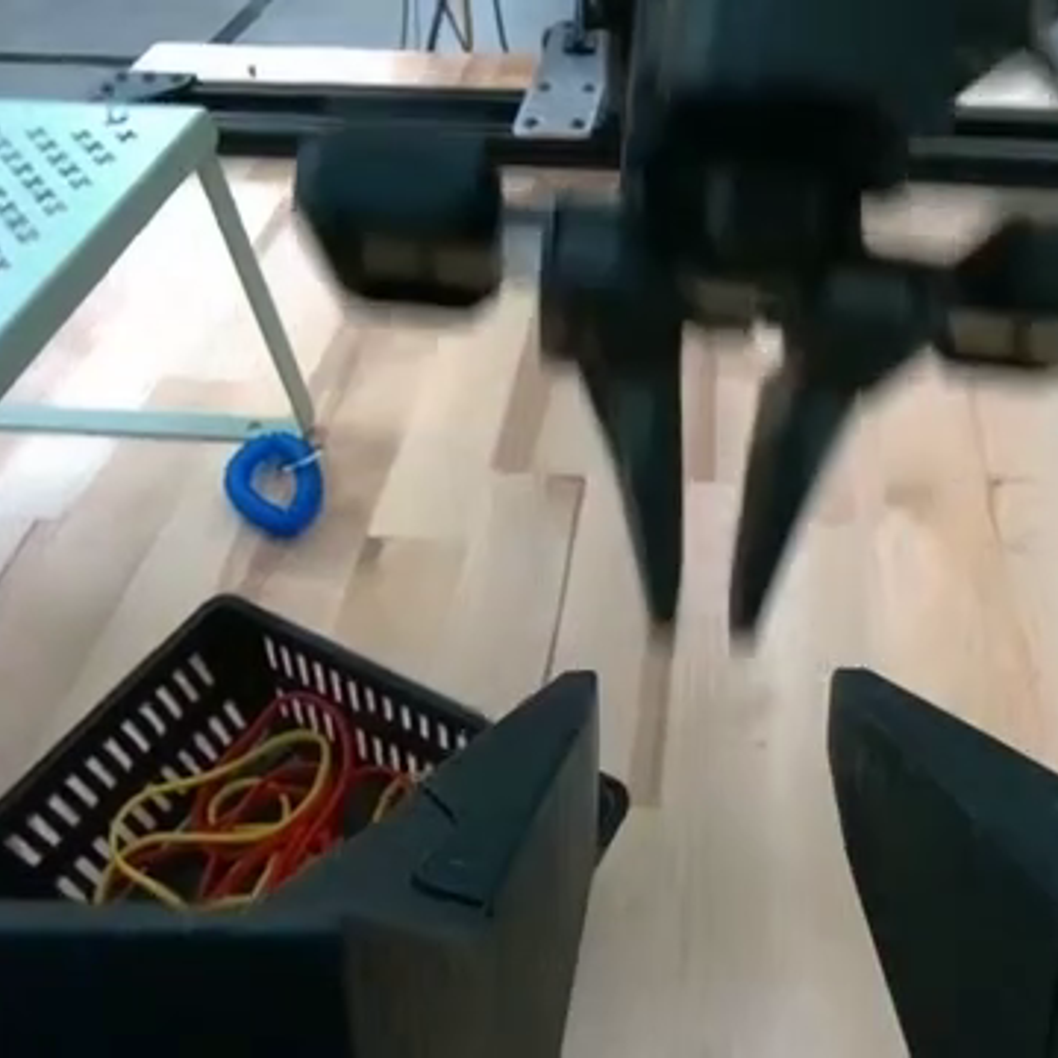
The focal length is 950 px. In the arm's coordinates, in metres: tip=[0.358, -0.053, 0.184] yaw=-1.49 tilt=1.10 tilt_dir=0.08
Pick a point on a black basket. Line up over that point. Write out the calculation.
Black basket: at (177, 709)
Going straight down, the gripper lands: below the picture
Error right in the picture ≈ -0.156 m
Error up in the picture ≈ 0.104 m
Picture right, in the arm's axes = (cos(yaw), sin(yaw)) = (cos(-1.49), sin(-1.49)) = (0.081, -0.997)
Picture up, in the arm's axes = (-sin(yaw), cos(yaw)) = (0.997, 0.081)
Move = error right × picture right + error up × picture up = -0.156 × (0.081, -0.997) + 0.104 × (0.997, 0.081) = (0.091, 0.164) m
New position = tip + move = (0.358, -0.053) + (0.091, 0.164) = (0.449, 0.111) m
Distance to move = √(0.091² + 0.164²) = 0.188 m
Lined up before moving (within 0.02 m)? 0.188 ≥ 0.02, so no
